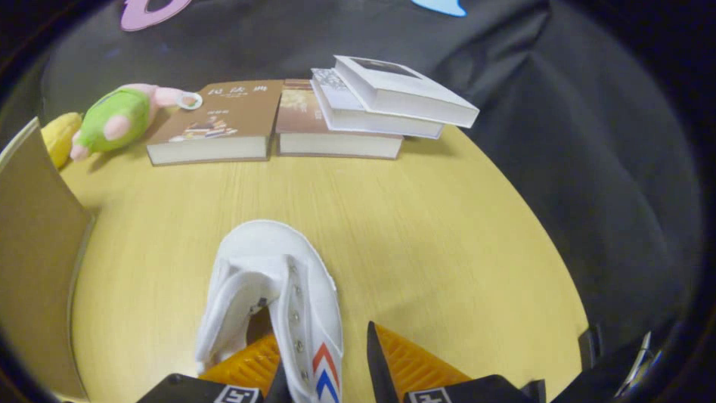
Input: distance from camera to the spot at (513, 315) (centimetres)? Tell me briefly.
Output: Estimated at 22.3 cm.
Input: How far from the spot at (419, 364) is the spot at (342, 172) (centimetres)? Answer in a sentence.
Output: The distance is about 26.7 cm.
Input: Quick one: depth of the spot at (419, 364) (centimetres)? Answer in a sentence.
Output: It's 8.5 cm away.
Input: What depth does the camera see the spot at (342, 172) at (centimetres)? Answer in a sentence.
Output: That's 31.5 cm.
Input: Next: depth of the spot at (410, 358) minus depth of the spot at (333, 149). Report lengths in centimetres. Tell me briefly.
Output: Looks like -23.0 cm.
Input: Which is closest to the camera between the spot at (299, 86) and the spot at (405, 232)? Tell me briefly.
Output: the spot at (405, 232)
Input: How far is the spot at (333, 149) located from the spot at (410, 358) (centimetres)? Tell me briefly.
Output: About 28.7 cm, straight-line.
